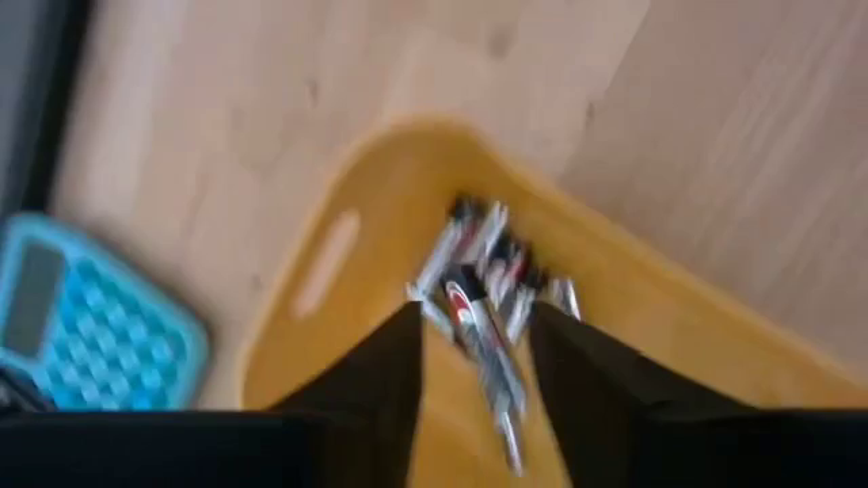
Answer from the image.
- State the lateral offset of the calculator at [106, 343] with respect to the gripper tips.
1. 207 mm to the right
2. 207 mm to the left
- 2
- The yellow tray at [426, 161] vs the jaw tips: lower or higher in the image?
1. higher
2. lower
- 1
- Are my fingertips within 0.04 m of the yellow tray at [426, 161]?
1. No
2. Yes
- 1
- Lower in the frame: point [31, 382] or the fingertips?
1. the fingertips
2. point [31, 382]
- 2
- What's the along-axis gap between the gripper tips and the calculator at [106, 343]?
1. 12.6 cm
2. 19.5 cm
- 1
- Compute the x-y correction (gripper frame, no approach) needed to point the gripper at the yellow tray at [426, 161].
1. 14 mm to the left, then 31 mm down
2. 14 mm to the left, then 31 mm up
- 2
